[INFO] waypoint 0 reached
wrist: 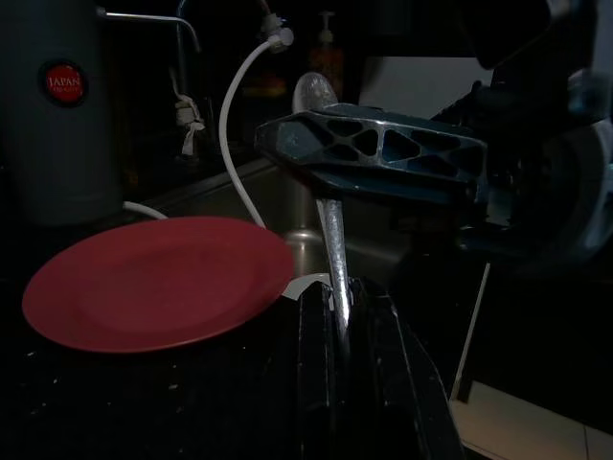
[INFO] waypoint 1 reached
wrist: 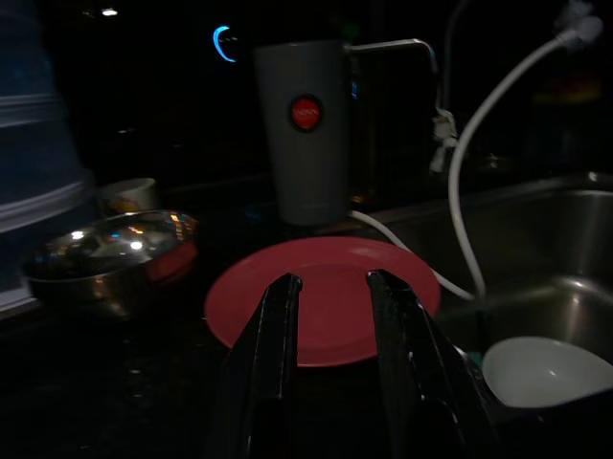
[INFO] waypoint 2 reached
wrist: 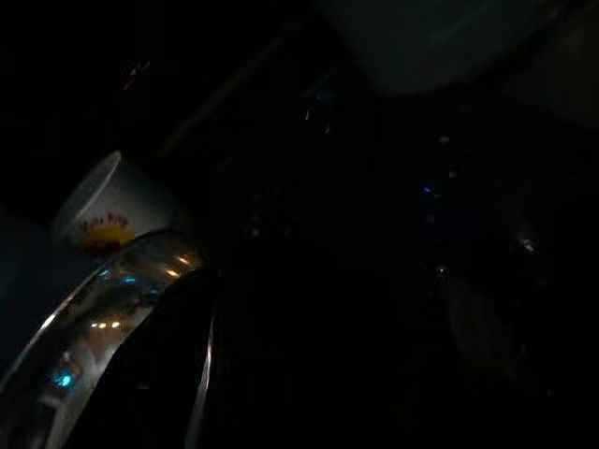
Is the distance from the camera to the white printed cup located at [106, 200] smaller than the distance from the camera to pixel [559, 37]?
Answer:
no
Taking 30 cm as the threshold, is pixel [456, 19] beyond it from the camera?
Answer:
no
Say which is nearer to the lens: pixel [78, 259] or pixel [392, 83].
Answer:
pixel [392, 83]
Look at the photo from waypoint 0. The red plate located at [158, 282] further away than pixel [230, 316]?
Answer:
yes
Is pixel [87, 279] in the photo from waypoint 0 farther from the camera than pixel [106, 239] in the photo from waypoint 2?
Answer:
yes
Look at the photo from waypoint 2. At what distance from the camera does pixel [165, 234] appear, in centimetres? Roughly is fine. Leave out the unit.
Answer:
16
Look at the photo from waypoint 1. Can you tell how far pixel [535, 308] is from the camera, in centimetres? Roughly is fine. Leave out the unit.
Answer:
67
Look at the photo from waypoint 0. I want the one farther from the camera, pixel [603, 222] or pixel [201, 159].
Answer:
pixel [201, 159]
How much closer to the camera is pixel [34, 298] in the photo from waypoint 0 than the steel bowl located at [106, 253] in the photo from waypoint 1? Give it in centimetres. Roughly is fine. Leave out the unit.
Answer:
14
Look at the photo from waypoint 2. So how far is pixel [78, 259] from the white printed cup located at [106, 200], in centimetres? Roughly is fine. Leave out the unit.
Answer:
5
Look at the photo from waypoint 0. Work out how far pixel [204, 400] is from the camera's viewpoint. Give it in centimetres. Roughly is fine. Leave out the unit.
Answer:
24
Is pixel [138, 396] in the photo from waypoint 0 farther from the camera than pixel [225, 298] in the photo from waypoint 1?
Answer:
no
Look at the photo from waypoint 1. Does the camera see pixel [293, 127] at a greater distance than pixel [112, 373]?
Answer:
yes
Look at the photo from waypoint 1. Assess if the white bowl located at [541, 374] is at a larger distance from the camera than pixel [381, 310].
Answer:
yes
